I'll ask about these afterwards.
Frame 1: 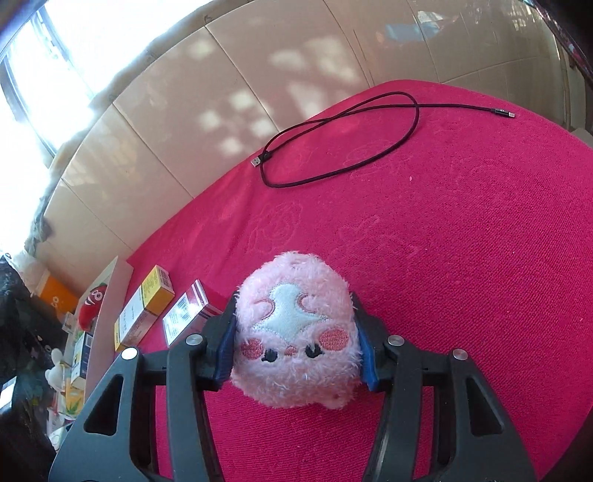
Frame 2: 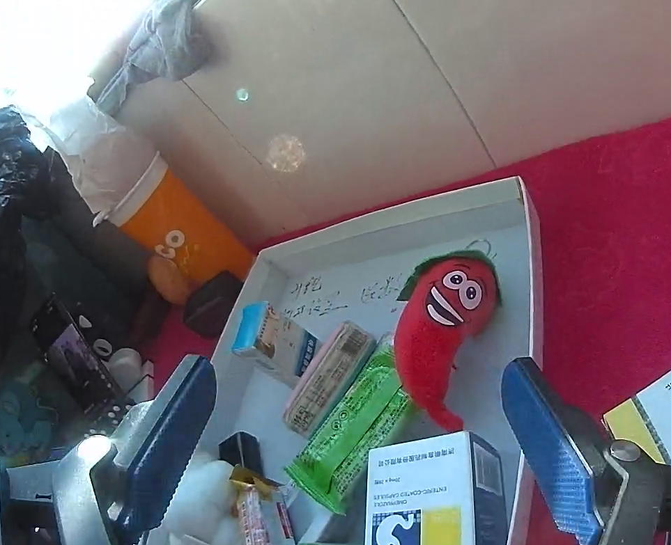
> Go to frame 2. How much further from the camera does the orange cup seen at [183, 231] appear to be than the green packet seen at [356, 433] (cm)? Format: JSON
{"estimate_cm": 18.7}
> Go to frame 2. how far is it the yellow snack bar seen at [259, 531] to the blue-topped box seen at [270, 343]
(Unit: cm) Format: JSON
{"estimate_cm": 12.2}
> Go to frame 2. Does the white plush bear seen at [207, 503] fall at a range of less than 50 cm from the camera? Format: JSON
{"estimate": true}
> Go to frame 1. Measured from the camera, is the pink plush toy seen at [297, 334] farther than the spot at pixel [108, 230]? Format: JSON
{"estimate": false}
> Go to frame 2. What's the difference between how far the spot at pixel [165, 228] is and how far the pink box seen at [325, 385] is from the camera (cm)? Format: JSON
{"estimate_cm": 14.4}
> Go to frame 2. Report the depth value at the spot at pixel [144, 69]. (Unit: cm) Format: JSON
{"estimate_cm": 33.4}
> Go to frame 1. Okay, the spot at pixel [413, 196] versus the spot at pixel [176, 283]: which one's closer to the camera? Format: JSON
{"estimate": "spot at pixel [413, 196]"}
